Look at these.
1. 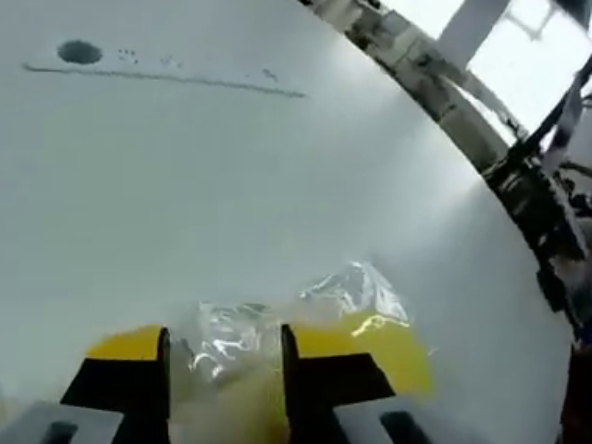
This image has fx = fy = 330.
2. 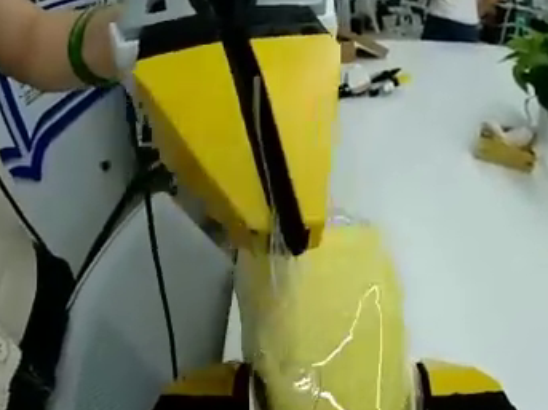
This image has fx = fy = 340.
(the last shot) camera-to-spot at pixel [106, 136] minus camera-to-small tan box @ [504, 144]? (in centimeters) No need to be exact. 128cm
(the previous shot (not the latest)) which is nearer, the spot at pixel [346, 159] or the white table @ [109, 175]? the white table @ [109, 175]
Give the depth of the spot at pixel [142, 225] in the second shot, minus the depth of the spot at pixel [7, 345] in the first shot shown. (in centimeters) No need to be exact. 31cm
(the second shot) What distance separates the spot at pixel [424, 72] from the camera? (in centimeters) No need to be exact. 107cm
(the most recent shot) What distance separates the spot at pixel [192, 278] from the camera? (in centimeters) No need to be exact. 44cm
